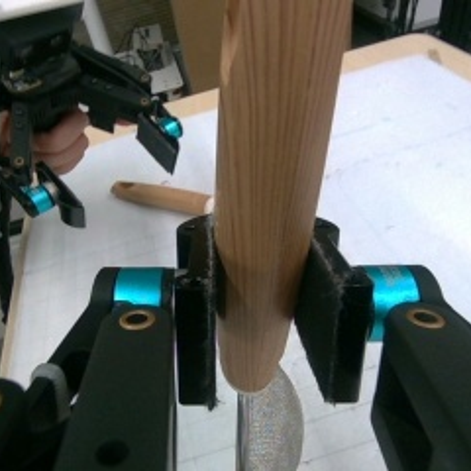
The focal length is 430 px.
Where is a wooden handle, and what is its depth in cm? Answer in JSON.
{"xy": [287, 34], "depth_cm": 6.3}
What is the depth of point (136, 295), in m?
0.080
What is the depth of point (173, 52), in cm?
224.8
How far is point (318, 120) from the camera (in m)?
0.072
